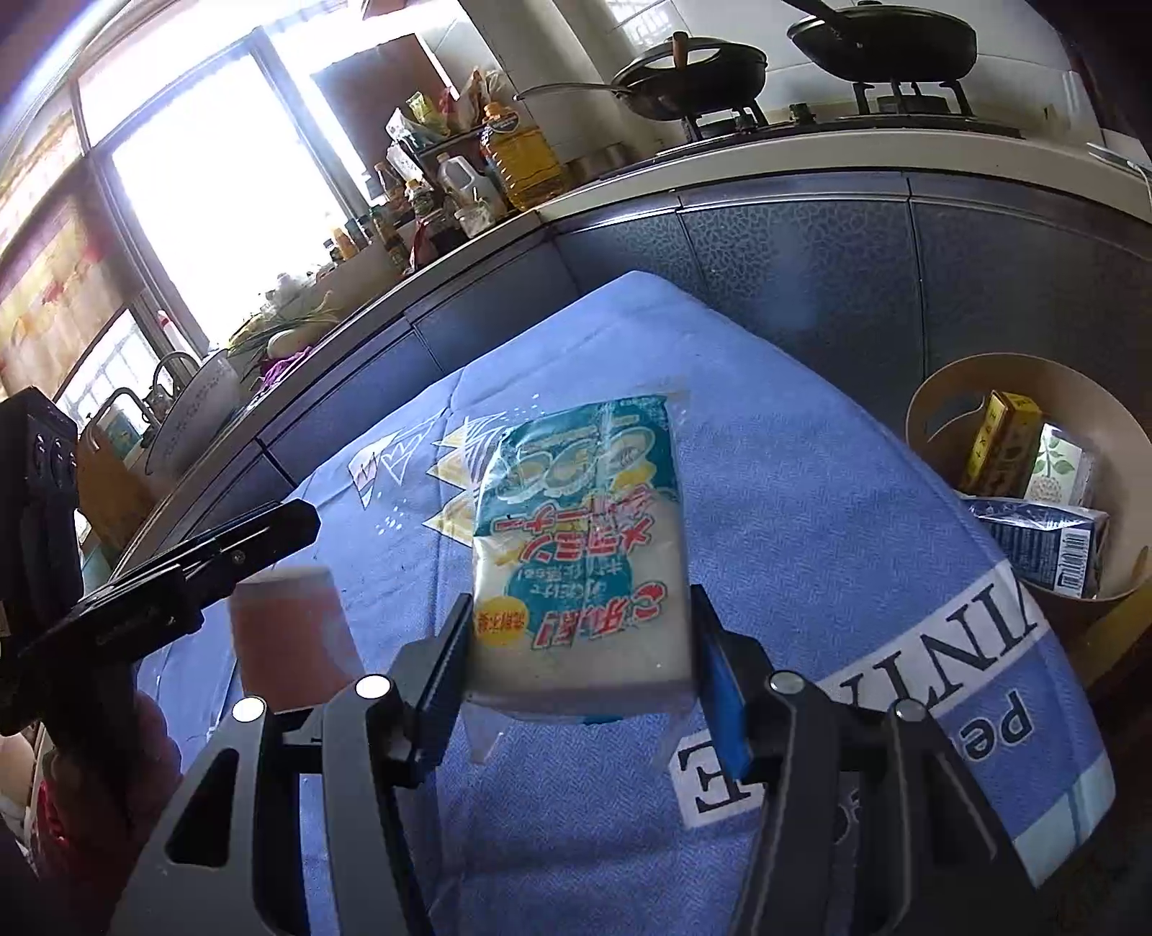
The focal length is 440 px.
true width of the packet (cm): 6
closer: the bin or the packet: packet
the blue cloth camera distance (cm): 17
